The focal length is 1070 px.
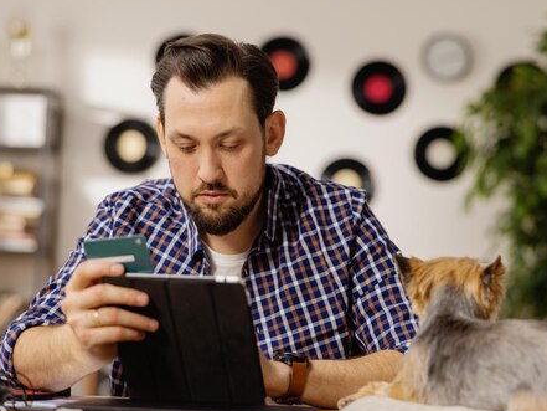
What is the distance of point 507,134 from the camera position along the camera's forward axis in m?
5.38

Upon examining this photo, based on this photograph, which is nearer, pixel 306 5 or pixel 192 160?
pixel 192 160

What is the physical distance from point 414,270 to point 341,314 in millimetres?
690

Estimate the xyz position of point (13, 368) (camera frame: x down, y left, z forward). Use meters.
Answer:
(0.28, 0.44, 1.85)

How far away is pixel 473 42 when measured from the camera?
20.7 ft

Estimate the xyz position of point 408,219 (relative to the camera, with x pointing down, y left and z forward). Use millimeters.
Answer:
(81, -796, 6279)

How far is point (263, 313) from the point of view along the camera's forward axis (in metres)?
2.11

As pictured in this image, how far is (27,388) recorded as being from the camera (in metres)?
1.83

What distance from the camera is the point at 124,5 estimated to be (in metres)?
6.46

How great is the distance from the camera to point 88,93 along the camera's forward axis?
21.2ft

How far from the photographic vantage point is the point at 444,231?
246 inches

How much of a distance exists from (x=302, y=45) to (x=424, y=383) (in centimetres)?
515

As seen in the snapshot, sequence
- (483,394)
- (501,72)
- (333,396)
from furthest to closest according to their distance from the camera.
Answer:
(501,72), (333,396), (483,394)

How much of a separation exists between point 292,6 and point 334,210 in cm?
433

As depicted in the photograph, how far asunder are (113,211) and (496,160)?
3.39 meters

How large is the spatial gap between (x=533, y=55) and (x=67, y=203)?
2.90 meters

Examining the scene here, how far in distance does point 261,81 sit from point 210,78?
11 centimetres

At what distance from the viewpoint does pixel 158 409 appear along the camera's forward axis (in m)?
1.41

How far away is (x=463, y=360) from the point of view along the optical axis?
129 cm

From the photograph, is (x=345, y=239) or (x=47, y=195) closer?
(x=345, y=239)

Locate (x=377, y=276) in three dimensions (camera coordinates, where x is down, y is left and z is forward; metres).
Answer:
(0.14, -0.21, 2.13)

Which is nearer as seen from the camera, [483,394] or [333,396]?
[483,394]

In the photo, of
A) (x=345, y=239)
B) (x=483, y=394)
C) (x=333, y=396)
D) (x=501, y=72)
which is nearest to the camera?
(x=483, y=394)
